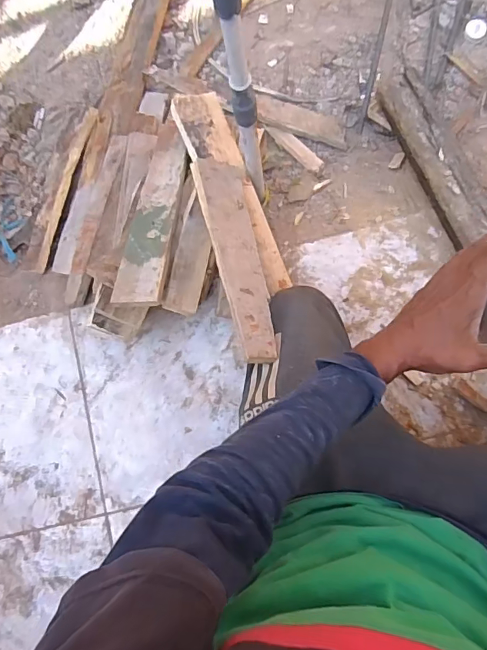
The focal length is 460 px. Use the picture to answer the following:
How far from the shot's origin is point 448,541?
396 millimetres

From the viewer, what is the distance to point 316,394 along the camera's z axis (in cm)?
39.5

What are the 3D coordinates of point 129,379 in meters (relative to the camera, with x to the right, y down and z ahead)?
(-0.207, 0.101, 0.825)

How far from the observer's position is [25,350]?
0.86m

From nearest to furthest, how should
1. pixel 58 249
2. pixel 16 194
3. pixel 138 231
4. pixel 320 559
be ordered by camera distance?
pixel 320 559 < pixel 138 231 < pixel 58 249 < pixel 16 194

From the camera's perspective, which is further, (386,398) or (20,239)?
(20,239)

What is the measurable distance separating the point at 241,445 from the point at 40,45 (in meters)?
1.12

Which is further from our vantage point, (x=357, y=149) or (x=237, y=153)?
(x=357, y=149)

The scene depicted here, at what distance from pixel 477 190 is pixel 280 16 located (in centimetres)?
57.8

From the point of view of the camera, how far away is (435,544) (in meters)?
0.39

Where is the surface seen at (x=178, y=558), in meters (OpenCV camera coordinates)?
(-0.041, 0.149, 0.279)

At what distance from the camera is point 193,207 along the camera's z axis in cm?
77.1

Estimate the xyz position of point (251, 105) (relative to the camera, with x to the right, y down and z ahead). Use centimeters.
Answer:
(1.1, -28.1, 61.6)

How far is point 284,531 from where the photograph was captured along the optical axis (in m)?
0.42

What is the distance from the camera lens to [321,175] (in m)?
0.91

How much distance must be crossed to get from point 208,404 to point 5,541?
0.44 m

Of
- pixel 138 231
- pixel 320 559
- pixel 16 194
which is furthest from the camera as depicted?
pixel 16 194

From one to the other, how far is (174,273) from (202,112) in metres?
0.27

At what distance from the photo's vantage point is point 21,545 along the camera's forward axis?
2.592ft

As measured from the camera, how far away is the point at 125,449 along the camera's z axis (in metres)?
0.81

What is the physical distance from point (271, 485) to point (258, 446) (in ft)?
0.11

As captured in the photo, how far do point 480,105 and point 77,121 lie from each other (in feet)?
2.61

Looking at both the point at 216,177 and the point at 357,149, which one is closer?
the point at 216,177
